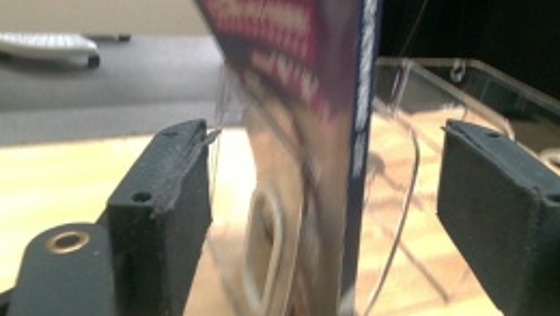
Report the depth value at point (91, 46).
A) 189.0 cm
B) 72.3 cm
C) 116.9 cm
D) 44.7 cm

A

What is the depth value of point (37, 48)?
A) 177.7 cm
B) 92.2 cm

A

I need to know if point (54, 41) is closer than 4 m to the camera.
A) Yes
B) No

A

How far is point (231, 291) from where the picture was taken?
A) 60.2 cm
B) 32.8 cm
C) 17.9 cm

B

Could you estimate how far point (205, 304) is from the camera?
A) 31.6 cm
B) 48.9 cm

A

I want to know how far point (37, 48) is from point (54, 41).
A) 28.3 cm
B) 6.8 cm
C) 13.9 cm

B

